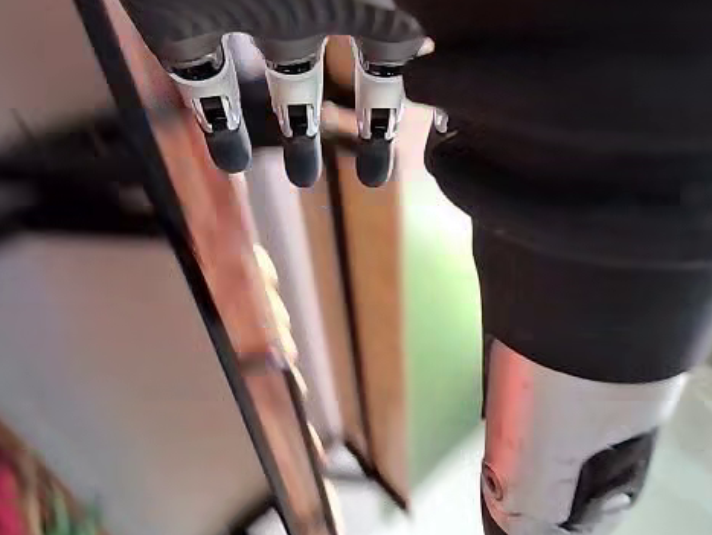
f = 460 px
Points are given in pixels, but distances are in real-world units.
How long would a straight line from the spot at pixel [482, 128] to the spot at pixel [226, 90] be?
Estimated: 4.4 inches.
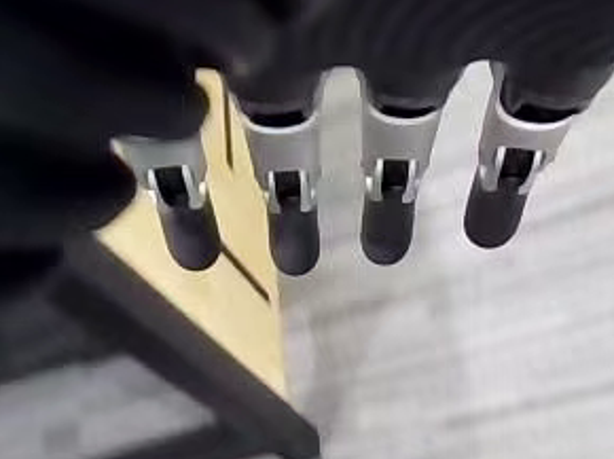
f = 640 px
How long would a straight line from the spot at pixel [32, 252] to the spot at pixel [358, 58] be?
Estimated: 1.9 inches.
